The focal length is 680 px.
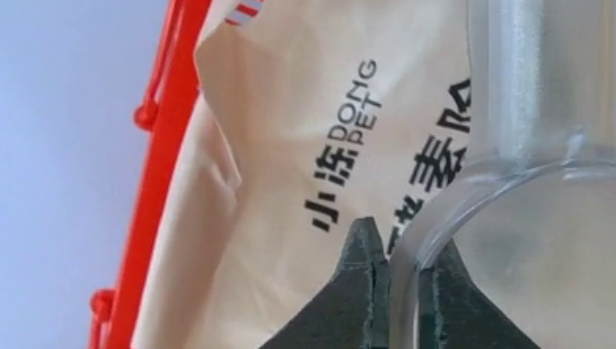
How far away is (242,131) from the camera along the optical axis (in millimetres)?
232

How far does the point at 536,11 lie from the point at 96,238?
531 millimetres

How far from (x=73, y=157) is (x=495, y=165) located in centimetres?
51.6

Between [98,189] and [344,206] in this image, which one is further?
[98,189]

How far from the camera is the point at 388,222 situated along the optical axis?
251 millimetres

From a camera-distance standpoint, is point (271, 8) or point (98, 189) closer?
point (271, 8)

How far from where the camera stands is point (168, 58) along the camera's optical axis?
1.783 ft

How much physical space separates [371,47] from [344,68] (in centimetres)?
1.2

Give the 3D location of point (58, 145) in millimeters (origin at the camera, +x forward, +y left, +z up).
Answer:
(580, 196, 24)

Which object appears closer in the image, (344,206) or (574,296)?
(574,296)

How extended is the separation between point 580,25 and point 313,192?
14.6 centimetres

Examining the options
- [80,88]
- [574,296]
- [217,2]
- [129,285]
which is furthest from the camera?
[80,88]

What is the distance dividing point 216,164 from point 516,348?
5.94 inches

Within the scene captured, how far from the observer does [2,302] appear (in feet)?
1.862

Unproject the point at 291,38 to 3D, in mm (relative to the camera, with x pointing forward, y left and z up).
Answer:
(242, 5, 48)

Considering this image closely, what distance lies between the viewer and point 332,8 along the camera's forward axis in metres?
0.243

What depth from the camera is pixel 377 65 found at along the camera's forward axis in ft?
0.771

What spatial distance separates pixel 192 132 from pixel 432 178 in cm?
8.8

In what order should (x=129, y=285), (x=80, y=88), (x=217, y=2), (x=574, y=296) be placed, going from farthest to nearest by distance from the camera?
(x=80, y=88) → (x=129, y=285) → (x=217, y=2) → (x=574, y=296)

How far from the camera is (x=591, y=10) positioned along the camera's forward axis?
112mm

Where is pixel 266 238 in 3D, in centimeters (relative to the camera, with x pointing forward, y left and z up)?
(23.7, 1.3, -2.2)

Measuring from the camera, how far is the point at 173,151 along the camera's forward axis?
54.1 centimetres

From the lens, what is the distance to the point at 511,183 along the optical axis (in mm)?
115
